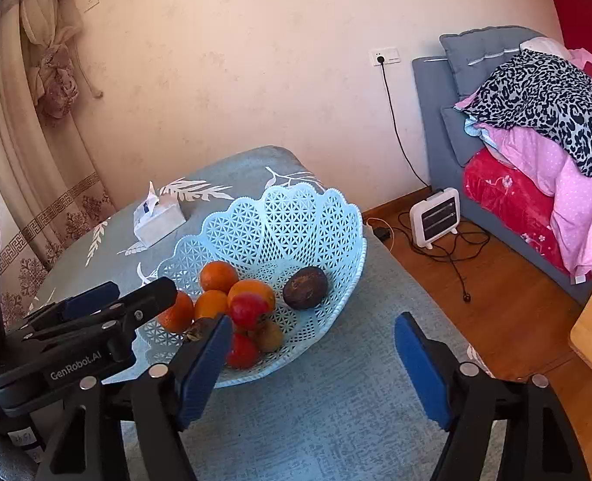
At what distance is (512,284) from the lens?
87.5cm

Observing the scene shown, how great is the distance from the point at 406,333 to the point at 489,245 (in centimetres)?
134.9

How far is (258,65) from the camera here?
3.297ft

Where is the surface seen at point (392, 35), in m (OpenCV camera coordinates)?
(0.486, -1.084, 1.027)

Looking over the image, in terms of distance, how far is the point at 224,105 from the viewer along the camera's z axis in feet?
3.478

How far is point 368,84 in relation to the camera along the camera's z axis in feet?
3.774

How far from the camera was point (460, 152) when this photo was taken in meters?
1.131

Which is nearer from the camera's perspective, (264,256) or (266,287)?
(266,287)

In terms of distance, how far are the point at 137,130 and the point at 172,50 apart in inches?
15.75

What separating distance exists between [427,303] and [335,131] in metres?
1.211

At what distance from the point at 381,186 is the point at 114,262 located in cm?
137.2

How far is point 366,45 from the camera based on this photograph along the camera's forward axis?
3.415 ft

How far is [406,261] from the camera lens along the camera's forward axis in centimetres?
121.6

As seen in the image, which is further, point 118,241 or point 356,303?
point 118,241

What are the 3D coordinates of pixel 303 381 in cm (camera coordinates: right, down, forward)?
(0.4, 9.9, 16.9)

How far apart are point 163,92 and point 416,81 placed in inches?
50.46

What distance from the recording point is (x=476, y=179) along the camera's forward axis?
1057mm

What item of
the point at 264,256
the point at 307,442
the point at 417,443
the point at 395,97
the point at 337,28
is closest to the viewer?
the point at 417,443

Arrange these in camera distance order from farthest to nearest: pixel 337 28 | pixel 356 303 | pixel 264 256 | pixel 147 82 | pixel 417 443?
pixel 337 28 → pixel 147 82 → pixel 264 256 → pixel 356 303 → pixel 417 443

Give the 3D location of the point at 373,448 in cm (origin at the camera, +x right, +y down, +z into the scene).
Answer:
(4.2, 11.8, 11.3)

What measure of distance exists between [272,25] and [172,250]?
112.3cm

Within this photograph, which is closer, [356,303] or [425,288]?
[356,303]

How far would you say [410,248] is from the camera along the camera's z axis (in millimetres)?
1270
